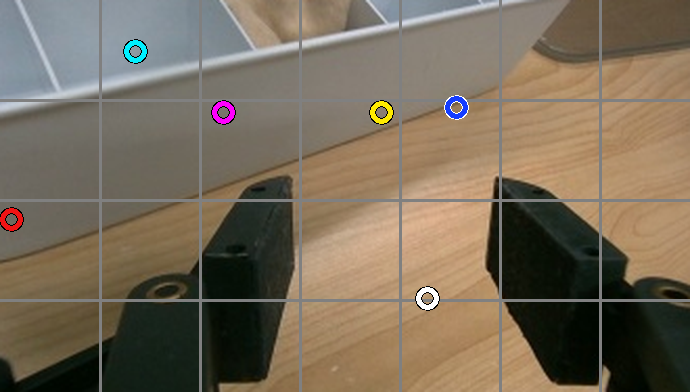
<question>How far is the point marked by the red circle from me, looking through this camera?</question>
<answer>13.3 cm, roughly.</answer>
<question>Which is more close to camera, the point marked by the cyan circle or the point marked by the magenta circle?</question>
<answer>The closer one is the point marked by the magenta circle.</answer>
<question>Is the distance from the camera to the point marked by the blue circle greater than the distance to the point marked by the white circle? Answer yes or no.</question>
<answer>yes</answer>
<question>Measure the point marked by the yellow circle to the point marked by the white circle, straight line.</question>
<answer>It's about 8.4 cm.</answer>
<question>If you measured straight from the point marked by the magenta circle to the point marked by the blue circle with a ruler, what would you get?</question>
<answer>15.7 cm</answer>
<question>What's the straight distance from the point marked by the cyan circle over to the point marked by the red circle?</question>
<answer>I'd say 9.4 cm.</answer>
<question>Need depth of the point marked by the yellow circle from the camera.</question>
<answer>Looks like 20.5 cm.</answer>
